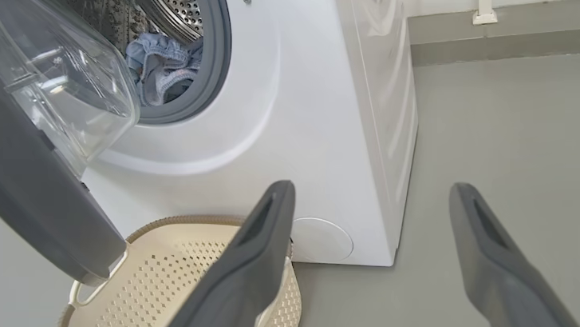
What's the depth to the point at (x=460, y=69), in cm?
Approximately 101.9 centimetres.
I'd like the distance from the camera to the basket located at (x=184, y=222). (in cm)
Approximately 63.4 centimetres.
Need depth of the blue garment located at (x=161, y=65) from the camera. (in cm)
Around 54.2 centimetres.
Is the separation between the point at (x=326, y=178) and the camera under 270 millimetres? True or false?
False.
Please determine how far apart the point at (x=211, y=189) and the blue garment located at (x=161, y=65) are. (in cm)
approx 18.1 centimetres
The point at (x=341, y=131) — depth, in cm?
Around 44.3 centimetres.
